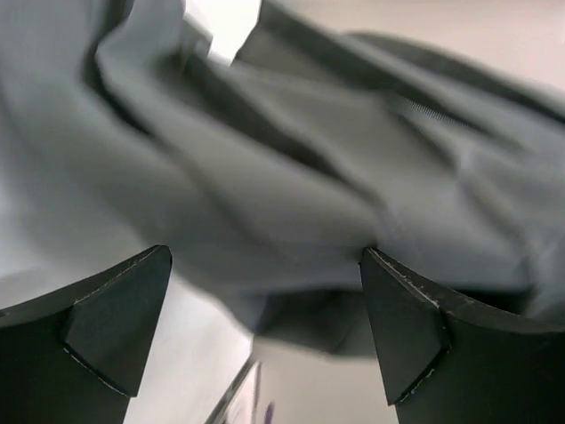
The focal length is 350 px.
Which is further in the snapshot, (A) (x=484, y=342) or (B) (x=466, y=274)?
(B) (x=466, y=274)

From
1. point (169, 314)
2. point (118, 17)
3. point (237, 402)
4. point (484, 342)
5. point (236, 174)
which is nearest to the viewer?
point (484, 342)

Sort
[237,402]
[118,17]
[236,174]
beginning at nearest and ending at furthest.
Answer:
1. [236,174]
2. [118,17]
3. [237,402]

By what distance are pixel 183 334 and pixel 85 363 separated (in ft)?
0.967

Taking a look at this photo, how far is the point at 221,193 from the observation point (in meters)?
0.139

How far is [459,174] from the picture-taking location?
151 mm

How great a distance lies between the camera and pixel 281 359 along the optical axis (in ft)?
2.378

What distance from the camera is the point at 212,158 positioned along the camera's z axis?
14.0 centimetres

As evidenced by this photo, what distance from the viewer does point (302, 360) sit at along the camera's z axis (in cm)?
71.6

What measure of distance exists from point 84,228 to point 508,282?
0.215 metres

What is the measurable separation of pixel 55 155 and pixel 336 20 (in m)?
0.670

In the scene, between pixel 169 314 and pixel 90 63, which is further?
pixel 169 314

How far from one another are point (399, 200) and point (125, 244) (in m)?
0.183

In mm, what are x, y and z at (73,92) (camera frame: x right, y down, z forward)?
(-91, -52, 150)

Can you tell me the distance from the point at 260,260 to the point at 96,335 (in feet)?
0.246

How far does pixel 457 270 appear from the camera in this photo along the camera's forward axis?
0.143 metres

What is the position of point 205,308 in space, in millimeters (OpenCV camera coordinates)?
(-93, 116, 419)

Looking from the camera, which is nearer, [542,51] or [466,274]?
[466,274]

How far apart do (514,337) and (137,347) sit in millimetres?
109

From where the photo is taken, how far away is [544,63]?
1.958 ft

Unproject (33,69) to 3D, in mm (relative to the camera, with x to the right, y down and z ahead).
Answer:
(-105, -60, 144)

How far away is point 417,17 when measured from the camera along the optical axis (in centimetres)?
65.1

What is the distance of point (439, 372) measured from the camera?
77mm
